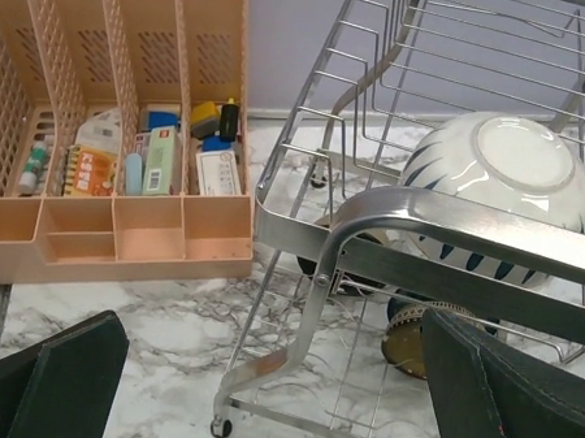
Input: Does the gap between the lens and the surface at (261, 191) exceed 100 mm?
Output: Yes
Input: Tell me the distance from the viewpoint to the surface at (8, 415).
Output: ~86 mm
Input: Between the surface at (451, 146) and the surface at (165, 410), which is nearer the lens?
Output: The surface at (451, 146)
Input: please estimate depth for the surface at (568, 252)
Output: ~199 mm
